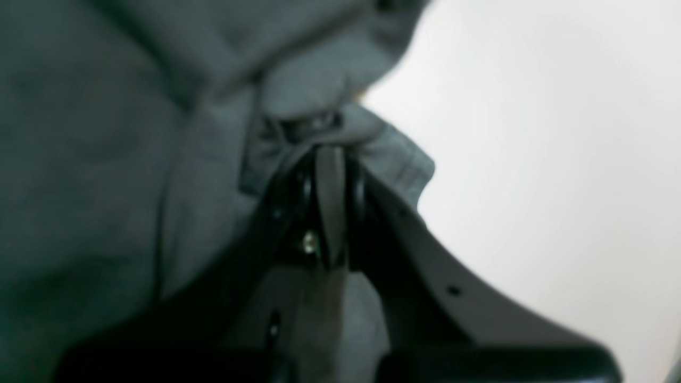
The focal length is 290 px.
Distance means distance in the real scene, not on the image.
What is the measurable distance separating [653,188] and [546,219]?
0.324 ft

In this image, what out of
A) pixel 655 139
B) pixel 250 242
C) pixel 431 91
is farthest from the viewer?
pixel 655 139

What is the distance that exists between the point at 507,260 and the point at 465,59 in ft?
0.349

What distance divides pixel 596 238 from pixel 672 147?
8.4 centimetres

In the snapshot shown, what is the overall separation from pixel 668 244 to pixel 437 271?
0.269 m

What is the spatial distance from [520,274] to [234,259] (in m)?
0.160

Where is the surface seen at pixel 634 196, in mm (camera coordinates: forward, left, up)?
(185, -188, -3)

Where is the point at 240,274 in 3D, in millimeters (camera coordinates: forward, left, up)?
(62, 21, -17)

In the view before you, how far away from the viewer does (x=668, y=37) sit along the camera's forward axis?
0.544ft

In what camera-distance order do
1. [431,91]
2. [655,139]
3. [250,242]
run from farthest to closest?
1. [655,139]
2. [431,91]
3. [250,242]

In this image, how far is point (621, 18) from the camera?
0.505 ft

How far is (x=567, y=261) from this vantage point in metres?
0.174

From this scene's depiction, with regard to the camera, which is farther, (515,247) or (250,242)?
(515,247)

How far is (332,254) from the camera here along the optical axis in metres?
0.097

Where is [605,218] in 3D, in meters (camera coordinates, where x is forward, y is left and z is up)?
(0.179, -0.164, -0.017)

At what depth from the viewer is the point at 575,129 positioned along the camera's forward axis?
0.516 ft

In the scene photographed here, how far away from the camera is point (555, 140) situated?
154 mm

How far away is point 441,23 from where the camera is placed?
12.6 centimetres

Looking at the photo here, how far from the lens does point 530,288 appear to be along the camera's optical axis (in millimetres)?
167

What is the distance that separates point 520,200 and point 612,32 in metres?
0.101

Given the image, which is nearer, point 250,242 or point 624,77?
point 250,242

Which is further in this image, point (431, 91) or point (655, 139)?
point (655, 139)

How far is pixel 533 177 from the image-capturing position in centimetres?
15.3
